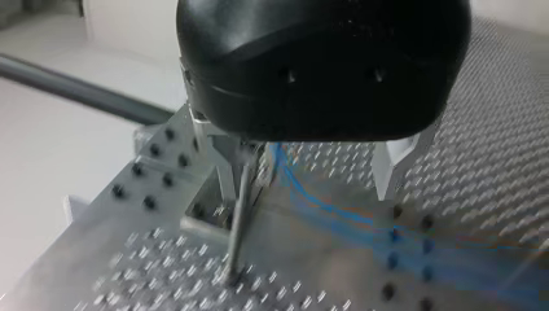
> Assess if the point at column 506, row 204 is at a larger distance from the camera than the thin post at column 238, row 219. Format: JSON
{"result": true}
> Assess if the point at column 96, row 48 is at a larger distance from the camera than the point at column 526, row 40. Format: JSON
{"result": true}
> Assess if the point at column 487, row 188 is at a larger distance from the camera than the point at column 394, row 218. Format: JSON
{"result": true}
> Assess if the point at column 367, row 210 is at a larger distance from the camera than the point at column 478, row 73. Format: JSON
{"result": false}
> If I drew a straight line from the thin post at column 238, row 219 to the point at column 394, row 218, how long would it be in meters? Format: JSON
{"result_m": 0.183}
